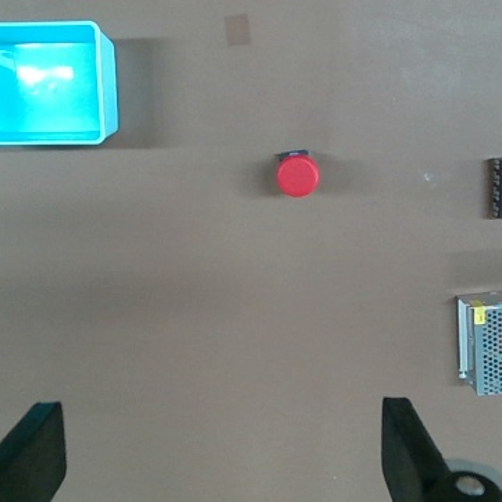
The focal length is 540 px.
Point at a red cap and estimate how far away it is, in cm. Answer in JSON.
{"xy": [298, 171], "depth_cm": 48.8}
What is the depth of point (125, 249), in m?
0.583
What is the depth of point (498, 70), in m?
0.542
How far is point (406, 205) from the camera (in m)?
0.569
